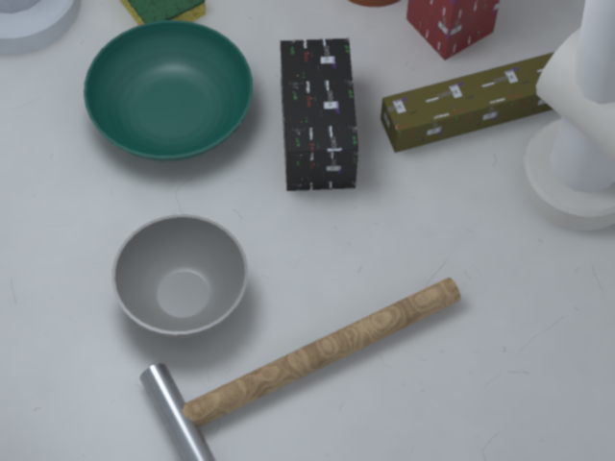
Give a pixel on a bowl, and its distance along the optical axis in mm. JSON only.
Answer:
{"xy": [180, 275], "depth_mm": 1376}

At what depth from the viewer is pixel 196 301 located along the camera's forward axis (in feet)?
4.47

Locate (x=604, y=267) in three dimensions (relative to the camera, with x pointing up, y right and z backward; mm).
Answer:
(-36, 288, -1390)

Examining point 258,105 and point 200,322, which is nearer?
point 200,322

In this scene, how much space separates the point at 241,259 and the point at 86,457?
0.753ft

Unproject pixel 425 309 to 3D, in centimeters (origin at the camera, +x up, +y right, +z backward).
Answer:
(-7.4, 11.0, -134.2)

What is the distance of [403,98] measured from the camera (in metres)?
1.44

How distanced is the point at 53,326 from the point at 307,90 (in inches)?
13.12

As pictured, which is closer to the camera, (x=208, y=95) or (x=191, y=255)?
(x=191, y=255)

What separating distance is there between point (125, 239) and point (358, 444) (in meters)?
0.31

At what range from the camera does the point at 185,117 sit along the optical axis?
1.47 metres

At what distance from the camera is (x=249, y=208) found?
141.8 cm

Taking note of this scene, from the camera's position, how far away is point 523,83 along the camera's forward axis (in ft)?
4.75

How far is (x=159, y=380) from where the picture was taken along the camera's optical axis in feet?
4.25

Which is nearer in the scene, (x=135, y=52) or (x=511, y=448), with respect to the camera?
(x=511, y=448)

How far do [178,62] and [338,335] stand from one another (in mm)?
360

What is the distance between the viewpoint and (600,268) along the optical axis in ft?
4.56

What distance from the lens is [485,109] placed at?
1437 mm
